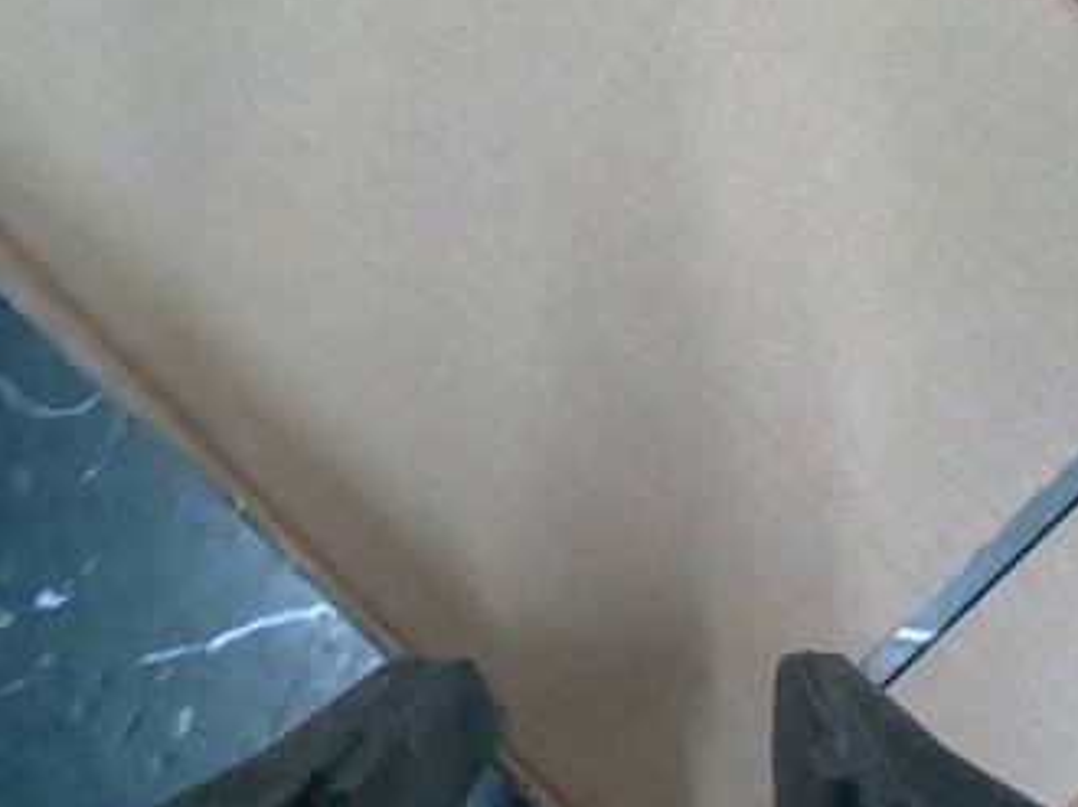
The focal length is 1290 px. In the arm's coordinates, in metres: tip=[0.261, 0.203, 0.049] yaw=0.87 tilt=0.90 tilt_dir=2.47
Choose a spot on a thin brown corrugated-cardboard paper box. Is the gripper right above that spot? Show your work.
Thin brown corrugated-cardboard paper box: pixel (628, 204)
Going straight down, the gripper lands at: (621, 657)
Offset right in the picture ≈ 0.000 m
Offset up in the picture ≈ 0.063 m
Picture right, in the arm's axes = (cos(yaw), sin(yaw)) = (cos(0.87), sin(0.87)) = (0.645, 0.764)
Picture up, in the arm's axes = (-sin(yaw), cos(yaw)) = (-0.764, 0.645)
Move = offset right × picture right + offset up × picture up = 0.000 × (0.645, 0.764) + 0.063 × (-0.764, 0.645) = (-0.048, 0.041) m
Goal = tip + move = (0.261, 0.203) + (-0.048, 0.041) = (0.213, 0.244) m
Distance to move = √((-0.048)² + 0.041²) = 0.063 m
Lined up (within 0.02 m)? 0.063 ≥ 0.02, so no
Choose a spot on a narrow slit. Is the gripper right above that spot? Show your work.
Narrow slit: pixel (913, 638)
Going straight down, the gripper lands at: (621, 657)
Offset right in the picture ≈ 0.041 m
Offset up in the picture ≈ 0.003 m
Picture right, in the arm's axes = (cos(yaw), sin(yaw)) = (cos(0.87), sin(0.87)) = (0.645, 0.764)
Picture up, in the arm's axes = (-sin(yaw), cos(yaw)) = (-0.764, 0.645)
Move = offset right × picture right + offset up × picture up = 0.041 × (0.645, 0.764) + 0.003 × (-0.764, 0.645) = (0.024, 0.033) m
Goal = tip + move = (0.261, 0.203) + (0.024, 0.033) = (0.285, 0.236) m
Distance to move = √(0.024² + 0.033²) = 0.041 m
Lined up (within 0.02 m)? 0.041 ≥ 0.02, so no
